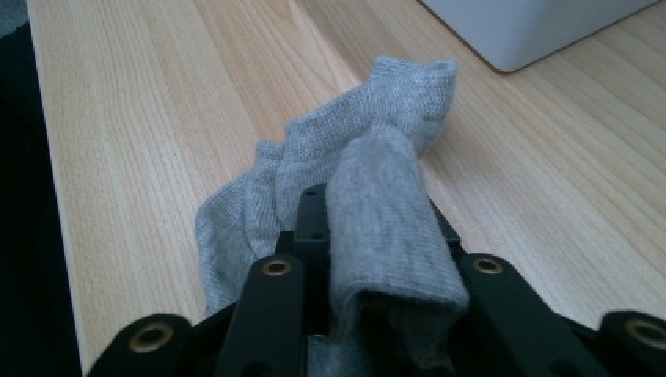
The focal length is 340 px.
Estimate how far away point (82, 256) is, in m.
0.12
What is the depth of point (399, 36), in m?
0.16
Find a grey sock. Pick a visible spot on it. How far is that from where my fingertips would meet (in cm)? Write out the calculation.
Where the fingertips would meet: at (359, 208), depth ≈ 11.2 cm
Grey sock: at (391, 263), depth ≈ 6.4 cm
Ahead = object depth - fingertip depth = 6.4 - 11.2 = -4.8 cm
Right of the fingertips ≈ 0.2 cm
Down from the fingertips ≈ 0.7 cm
Total distance = sqrt(ahead^2 + right^2 + down^2) = sqrt((-4.8)^2 + 0.2^2 + 0.7^2) = 4.9 cm
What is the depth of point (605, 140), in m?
0.13
